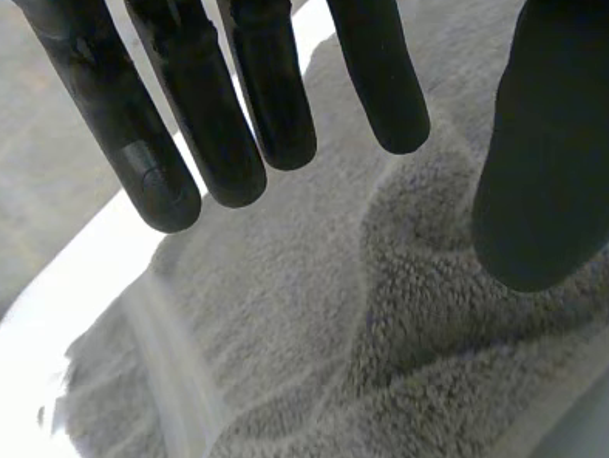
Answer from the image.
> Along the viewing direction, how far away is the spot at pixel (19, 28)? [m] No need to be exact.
0.65 m
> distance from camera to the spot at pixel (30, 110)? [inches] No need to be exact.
27 in
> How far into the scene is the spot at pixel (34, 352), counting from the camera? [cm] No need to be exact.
59 cm
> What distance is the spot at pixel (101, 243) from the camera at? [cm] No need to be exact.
66 cm
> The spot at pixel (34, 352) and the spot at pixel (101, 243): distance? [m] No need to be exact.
0.13 m
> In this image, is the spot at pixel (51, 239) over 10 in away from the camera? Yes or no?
Yes
